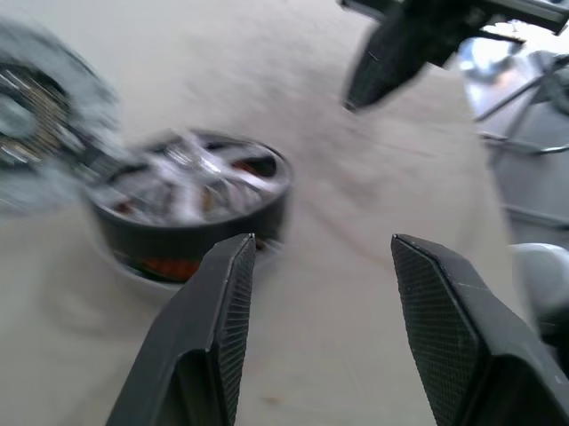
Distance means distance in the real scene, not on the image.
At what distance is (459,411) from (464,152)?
25.0cm

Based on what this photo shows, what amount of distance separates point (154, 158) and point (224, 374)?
5.53 inches

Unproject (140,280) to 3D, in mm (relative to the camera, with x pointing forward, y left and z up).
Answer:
(170, 69, -31)

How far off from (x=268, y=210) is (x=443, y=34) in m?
0.12

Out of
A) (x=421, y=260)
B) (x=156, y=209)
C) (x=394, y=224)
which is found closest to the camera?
(x=421, y=260)

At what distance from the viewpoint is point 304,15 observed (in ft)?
1.17

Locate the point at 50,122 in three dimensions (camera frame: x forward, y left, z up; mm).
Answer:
(171, 115, 46)

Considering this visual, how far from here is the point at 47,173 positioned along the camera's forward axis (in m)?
0.17

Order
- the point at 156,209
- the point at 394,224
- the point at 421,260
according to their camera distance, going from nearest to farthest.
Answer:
the point at 421,260 < the point at 156,209 < the point at 394,224

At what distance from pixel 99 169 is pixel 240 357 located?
0.14m

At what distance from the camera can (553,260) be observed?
38.3 centimetres

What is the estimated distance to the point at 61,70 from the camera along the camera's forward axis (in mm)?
173

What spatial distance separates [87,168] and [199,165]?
0.181ft

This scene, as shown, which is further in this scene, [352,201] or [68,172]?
[352,201]

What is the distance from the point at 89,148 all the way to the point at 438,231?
20.6 cm

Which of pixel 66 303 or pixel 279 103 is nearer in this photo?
pixel 66 303

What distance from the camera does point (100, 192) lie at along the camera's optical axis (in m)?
0.16

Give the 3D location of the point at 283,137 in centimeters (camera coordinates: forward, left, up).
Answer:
(24.8, 0.0, 5.6)

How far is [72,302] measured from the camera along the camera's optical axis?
16.0 cm

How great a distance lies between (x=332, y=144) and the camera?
0.825 feet

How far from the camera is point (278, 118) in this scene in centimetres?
25.9

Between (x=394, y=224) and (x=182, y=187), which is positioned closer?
(x=182, y=187)

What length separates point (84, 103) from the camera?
7.00 inches
